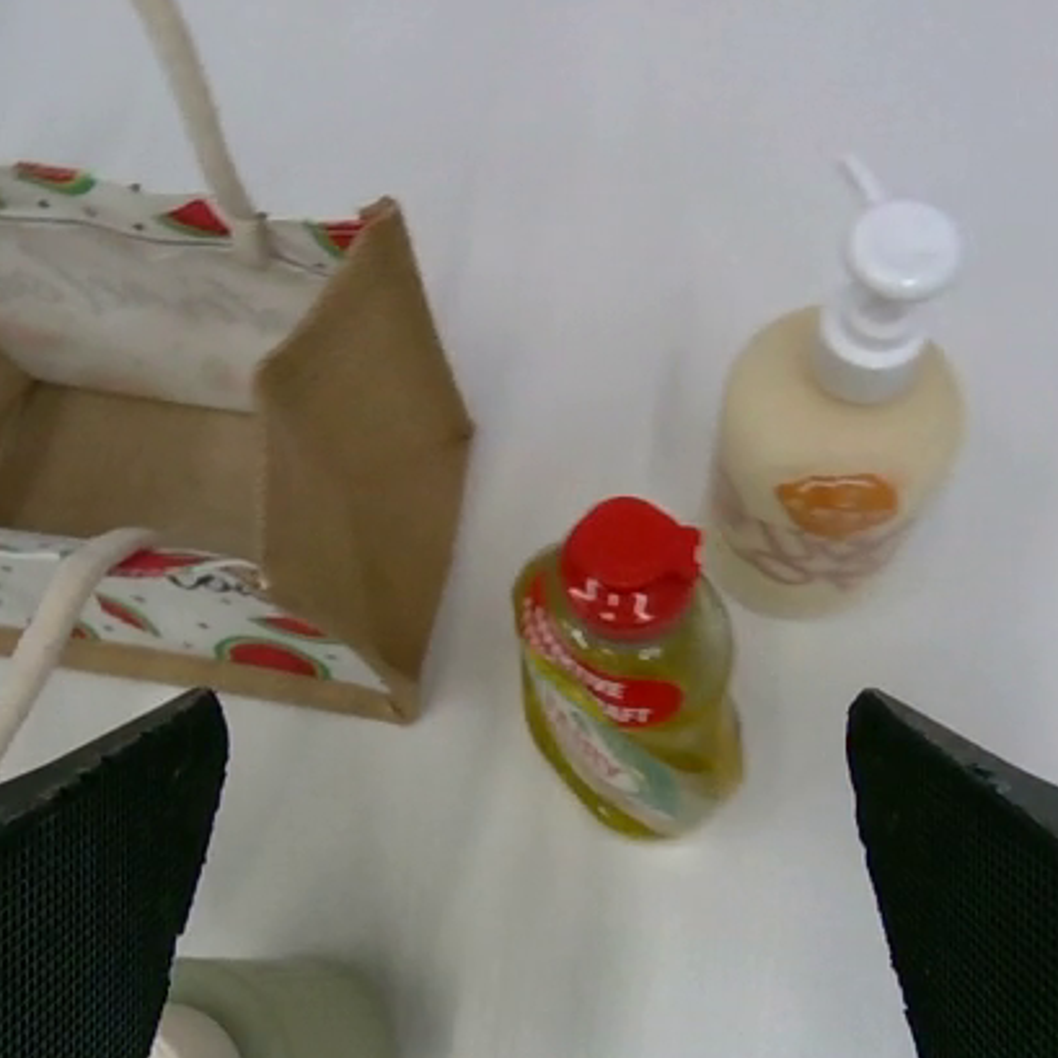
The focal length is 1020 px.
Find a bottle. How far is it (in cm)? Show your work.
Location: (842, 428)
Edge pixels: (743, 353), (949, 467)
Size in the image = √((949 - 743)² + (467 - 353)²) = 235 px
Real size ≈ 7.5 cm
Distance from the camera = focal length · real size / size in the image = 1020 · 7.5 / 235 = 32.6 cm
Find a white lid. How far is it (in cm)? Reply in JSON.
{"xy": [904, 252], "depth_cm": 26.0}
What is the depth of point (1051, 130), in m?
0.511
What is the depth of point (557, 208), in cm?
51.1
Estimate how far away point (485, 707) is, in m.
0.415
